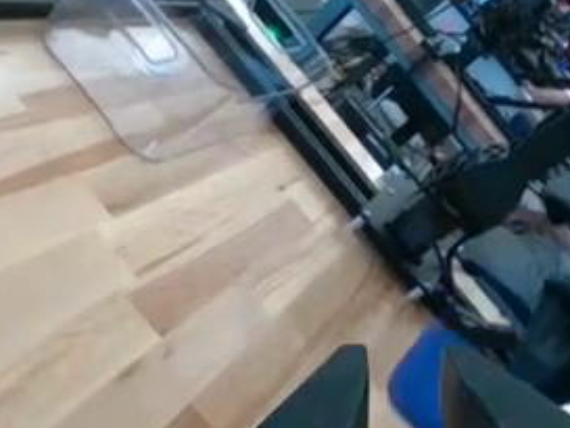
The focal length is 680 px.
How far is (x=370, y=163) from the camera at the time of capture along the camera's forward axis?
3.113ft

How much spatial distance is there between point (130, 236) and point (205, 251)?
72 mm

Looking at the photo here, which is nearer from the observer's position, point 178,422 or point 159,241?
point 178,422

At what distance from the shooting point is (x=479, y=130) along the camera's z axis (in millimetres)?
1728

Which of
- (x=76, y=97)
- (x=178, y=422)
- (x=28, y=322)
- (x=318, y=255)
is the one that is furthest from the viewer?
(x=318, y=255)

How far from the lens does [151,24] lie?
53.3 cm

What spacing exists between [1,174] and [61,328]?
4.57 inches

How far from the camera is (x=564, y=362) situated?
33.5 centimetres

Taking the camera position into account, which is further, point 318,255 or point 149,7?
point 318,255

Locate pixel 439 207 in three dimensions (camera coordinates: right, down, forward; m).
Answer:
(0.180, -0.007, 0.774)

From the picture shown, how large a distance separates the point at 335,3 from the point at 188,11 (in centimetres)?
125.2

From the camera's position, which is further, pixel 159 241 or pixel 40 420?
pixel 159 241

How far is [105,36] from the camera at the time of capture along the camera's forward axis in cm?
55.7

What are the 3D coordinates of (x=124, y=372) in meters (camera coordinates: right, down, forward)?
(-0.099, 0.100, 0.428)

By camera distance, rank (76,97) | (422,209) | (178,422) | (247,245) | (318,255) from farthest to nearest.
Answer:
(422,209), (318,255), (247,245), (76,97), (178,422)

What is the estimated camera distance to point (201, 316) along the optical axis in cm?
51.0

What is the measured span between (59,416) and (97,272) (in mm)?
114

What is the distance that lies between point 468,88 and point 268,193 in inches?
51.36

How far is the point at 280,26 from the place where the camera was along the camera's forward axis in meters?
0.831

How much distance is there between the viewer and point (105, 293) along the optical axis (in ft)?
1.504

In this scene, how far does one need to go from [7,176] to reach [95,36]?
6.08 inches

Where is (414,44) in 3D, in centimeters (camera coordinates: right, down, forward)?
(34.0, -43.9, 177.2)

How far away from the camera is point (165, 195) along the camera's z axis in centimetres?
57.3
